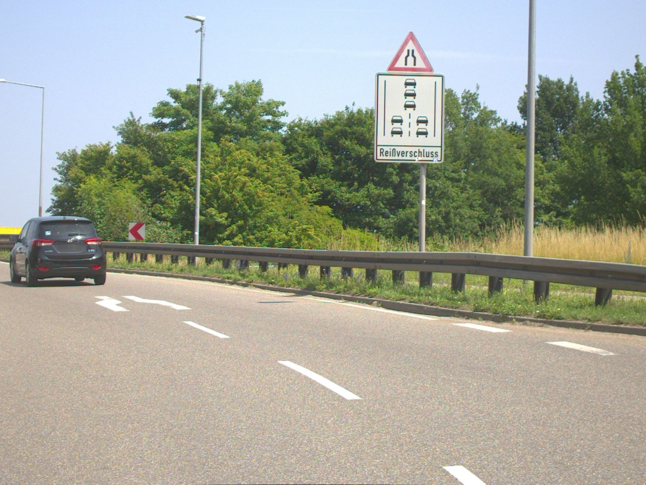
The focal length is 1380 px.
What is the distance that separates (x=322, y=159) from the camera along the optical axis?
224 feet

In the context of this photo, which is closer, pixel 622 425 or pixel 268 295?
pixel 622 425

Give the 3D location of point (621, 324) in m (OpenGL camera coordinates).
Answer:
(3.45, -0.95, -16.08)

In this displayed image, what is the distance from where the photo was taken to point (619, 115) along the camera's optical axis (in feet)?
232

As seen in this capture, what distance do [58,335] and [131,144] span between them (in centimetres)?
5006

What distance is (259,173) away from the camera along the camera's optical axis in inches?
2354

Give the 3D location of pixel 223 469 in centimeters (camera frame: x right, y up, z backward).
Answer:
(-58, -132, -813)

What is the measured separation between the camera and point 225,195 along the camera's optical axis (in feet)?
186

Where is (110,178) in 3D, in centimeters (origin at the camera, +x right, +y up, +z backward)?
(-882, 262, -5733)

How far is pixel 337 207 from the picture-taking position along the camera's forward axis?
6033 cm

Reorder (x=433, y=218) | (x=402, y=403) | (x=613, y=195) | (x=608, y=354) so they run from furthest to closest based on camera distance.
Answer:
(x=613, y=195)
(x=433, y=218)
(x=608, y=354)
(x=402, y=403)

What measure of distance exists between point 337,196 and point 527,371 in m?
54.6

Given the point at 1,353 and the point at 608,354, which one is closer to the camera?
the point at 608,354

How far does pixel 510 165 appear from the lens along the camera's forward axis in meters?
74.0

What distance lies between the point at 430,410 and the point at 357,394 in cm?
99

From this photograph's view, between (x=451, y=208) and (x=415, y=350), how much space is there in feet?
170

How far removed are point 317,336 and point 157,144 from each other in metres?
52.2

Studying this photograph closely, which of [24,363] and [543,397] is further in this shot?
[24,363]

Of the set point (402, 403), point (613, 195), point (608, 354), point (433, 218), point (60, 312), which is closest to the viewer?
point (402, 403)

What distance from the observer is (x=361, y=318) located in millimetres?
18948

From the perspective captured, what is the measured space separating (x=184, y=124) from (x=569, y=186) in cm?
2028

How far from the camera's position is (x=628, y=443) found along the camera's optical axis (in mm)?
9025

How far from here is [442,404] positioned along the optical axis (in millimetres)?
10782
